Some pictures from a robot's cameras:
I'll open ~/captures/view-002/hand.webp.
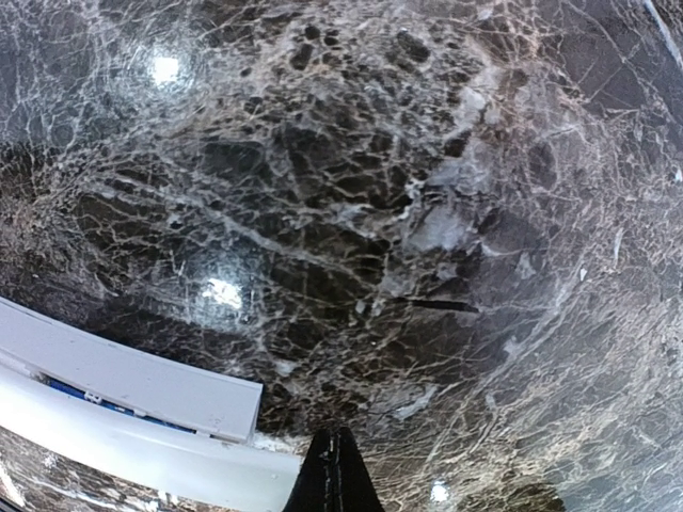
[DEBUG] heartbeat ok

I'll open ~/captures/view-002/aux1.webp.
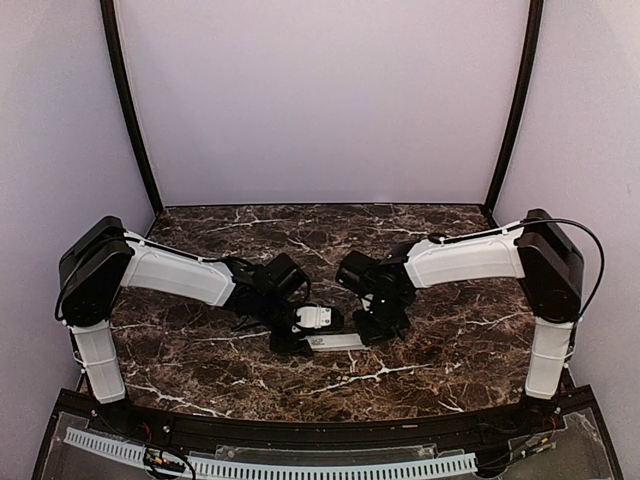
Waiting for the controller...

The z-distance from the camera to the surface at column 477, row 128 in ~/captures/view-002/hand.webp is 7.0 cm.
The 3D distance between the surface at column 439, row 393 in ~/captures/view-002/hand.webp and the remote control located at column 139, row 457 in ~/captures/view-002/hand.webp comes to 7.8 cm.
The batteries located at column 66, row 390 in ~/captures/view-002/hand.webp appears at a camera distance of 6.7 cm.
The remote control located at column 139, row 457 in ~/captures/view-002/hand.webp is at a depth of 6.6 cm.
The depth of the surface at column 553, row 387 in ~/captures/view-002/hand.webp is 9.3 cm.
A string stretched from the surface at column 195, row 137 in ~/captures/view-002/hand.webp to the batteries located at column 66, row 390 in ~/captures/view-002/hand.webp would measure 6.7 cm.
